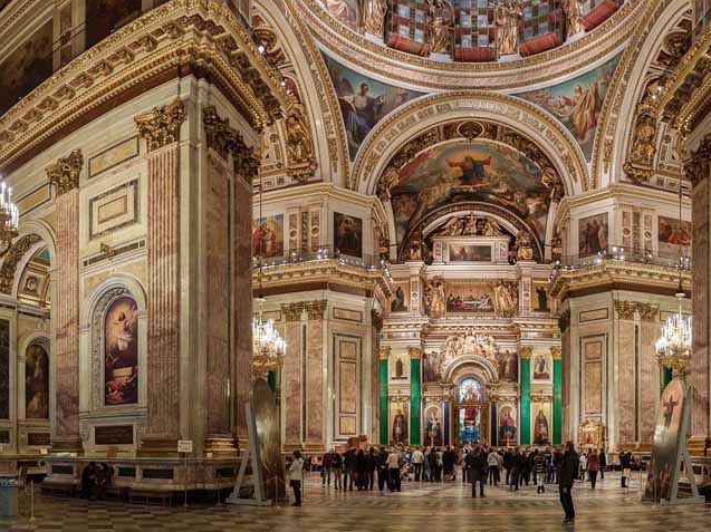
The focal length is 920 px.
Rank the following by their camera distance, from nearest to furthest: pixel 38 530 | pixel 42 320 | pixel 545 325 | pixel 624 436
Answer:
pixel 38 530, pixel 42 320, pixel 624 436, pixel 545 325

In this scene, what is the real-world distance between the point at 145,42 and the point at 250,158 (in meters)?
3.02

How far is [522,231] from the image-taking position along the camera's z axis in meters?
44.3

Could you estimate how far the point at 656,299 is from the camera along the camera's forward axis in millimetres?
30182

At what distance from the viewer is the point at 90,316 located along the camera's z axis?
1705 centimetres

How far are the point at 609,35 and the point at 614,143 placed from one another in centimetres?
351

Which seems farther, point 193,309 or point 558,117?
point 558,117

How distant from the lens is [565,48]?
103 ft

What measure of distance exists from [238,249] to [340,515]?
560 centimetres

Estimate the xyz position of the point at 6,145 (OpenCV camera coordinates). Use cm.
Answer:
(-755, -261, 1986)

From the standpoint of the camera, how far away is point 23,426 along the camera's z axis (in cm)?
2218

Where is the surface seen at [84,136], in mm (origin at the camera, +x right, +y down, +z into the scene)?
(-5205, -2485, 17627)

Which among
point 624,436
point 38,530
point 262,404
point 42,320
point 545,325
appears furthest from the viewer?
point 545,325

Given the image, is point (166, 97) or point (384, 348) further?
point (384, 348)

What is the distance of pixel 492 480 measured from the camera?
2610cm

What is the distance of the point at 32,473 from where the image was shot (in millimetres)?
21914

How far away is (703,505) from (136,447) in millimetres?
9457

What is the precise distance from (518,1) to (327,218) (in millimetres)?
10654

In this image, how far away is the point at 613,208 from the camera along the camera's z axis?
30.3 meters

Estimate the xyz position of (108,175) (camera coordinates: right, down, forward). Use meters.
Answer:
(-4.55, -1.67, 16.94)

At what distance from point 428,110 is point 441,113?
1.68 feet

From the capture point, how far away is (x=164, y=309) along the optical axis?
605 inches
